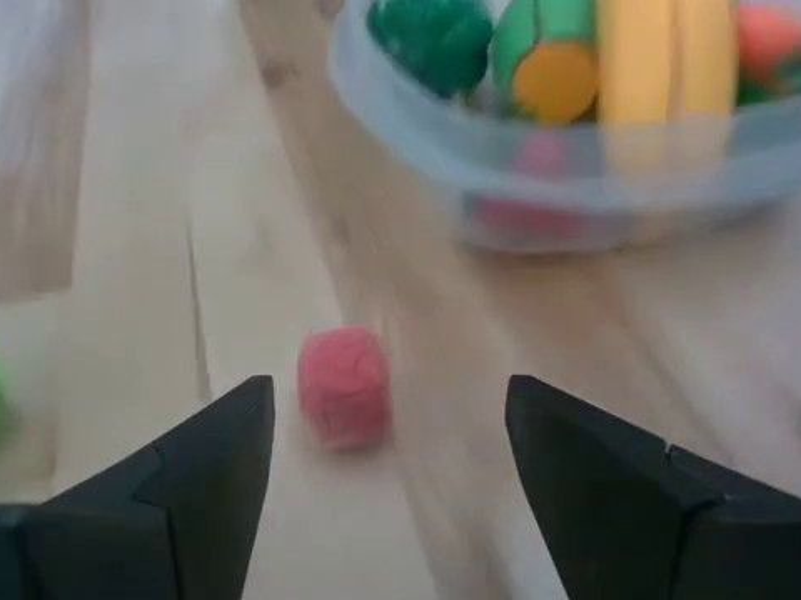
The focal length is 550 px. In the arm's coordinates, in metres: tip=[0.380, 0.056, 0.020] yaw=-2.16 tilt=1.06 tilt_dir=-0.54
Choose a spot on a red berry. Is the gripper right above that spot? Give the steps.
Red berry: pixel (344, 387)
Where the gripper would land: (395, 469)
Offset right in the picture ≈ -0.012 m
Offset up in the picture ≈ 0.010 m
Picture right, in the arm's axes = (cos(yaw), sin(yaw)) = (cos(-2.16), sin(-2.16)) = (-0.556, -0.831)
Picture up, in the arm's axes = (-sin(yaw), cos(yaw)) = (0.831, -0.556)
Move = offset right × picture right + offset up × picture up = -0.012 × (-0.556, -0.831) + 0.010 × (0.831, -0.556) = (0.015, 0.004) m
Goal = tip + move = (0.380, 0.056) + (0.015, 0.004) = (0.395, 0.060) m
Length of the move = √(0.015² + 0.004²) = 0.016 m
Lined up (within 0.02 m)? 0.016 < 0.02, so yes
